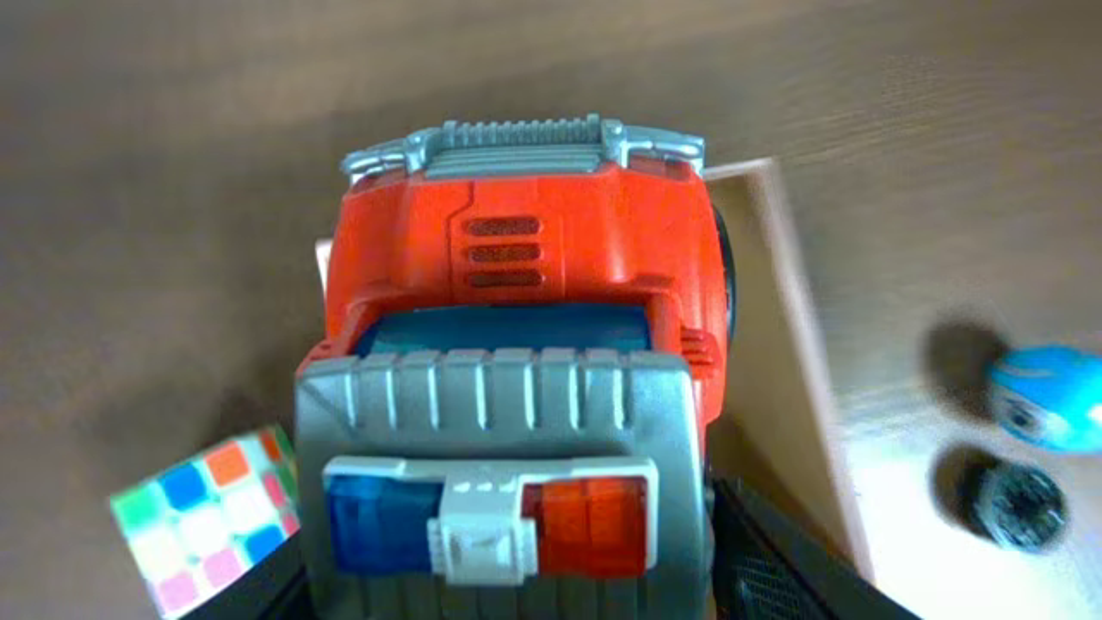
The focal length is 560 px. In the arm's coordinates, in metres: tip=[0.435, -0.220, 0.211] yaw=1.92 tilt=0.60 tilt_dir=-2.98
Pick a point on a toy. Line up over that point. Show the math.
Toy: pixel (1046, 378)
Where the gripper would land: (548, 509)
Error right in the picture ≈ 0.303 m
Error up in the picture ≈ 0.027 m
Picture right, in the arm's axes = (cos(yaw), sin(yaw)) = (cos(1.92), sin(1.92)) = (-0.342, 0.940)
Picture up, in the arm's axes = (-sin(yaw), cos(yaw)) = (-0.940, -0.342)
Move = error right × picture right + error up × picture up = 0.303 × (-0.342, 0.940) + 0.027 × (-0.940, -0.342) = (-0.129, 0.276) m
Goal = tip + move = (0.435, -0.220) + (-0.129, 0.276) = (0.306, 0.056) m
Length of the move = √((-0.129)² + 0.276²) = 0.305 m
Lined up before moving (within 0.02 m)? 0.305 ≥ 0.02, so no
